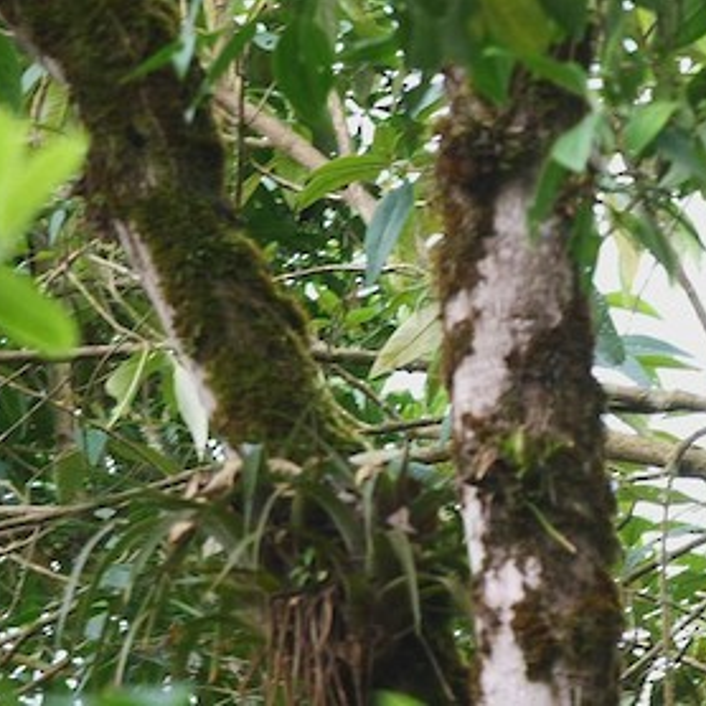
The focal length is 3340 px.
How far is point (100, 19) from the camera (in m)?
4.527
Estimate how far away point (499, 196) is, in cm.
411.5
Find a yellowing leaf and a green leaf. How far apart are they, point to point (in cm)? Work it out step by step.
Yellowing leaf: pixel (506, 6), depth ~ 356.2 cm
Green leaf: pixel (308, 74), depth ~ 399.6 cm
Gap in the image plane ~ 26.7 cm
Depth gap = 399.6 - 356.2 = 43.4 cm
Total distance = sqrt(gap in the image plane**2 + depth gap**2) = sqrt(26.7**2 + 43.4**2) = 51.0 cm
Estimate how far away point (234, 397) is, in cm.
441.4
